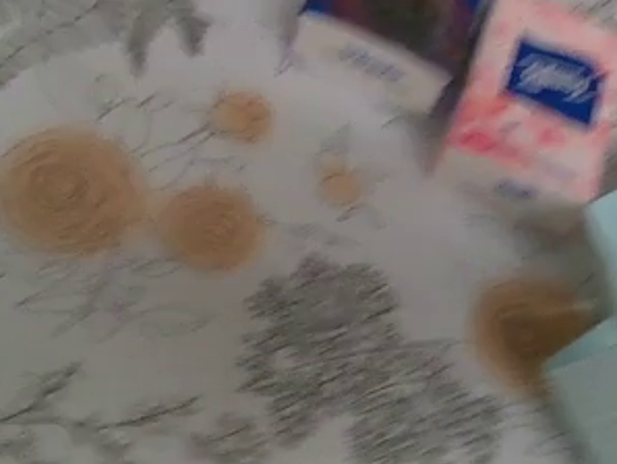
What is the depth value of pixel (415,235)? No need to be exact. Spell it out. Twenty-six centimetres.
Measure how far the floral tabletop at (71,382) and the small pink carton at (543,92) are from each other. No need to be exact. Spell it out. Seventeen centimetres.
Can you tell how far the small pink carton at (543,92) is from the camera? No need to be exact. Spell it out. Twenty-six centimetres.
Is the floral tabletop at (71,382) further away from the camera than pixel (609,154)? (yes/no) No.
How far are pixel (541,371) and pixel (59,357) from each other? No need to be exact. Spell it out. Fourteen centimetres.
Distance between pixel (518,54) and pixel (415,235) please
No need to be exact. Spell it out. Seven centimetres.
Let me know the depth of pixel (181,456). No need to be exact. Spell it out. Twenty-two centimetres.
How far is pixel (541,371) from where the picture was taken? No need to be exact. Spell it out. Twenty-five centimetres.
